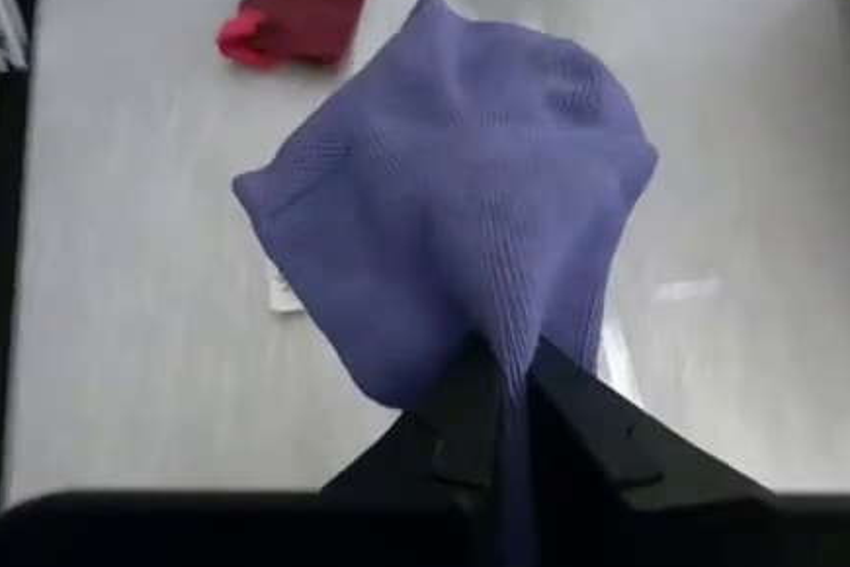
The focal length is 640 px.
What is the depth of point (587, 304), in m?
0.116
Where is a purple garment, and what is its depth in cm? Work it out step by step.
Position in the image: (440, 200)
Endpoints: (354, 379), (642, 190)
Size in pixels = √((642 − 354)² + (379 − 190)²) = 344 px
Actual size ≈ 6.9 cm
Depth = focal length × actual size / size in pixels = 640 × 6.9 / 344 = 12.8 cm
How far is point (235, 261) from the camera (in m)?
0.369
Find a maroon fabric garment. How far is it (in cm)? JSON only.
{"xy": [294, 24], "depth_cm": 39.8}
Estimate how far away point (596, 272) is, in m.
0.119
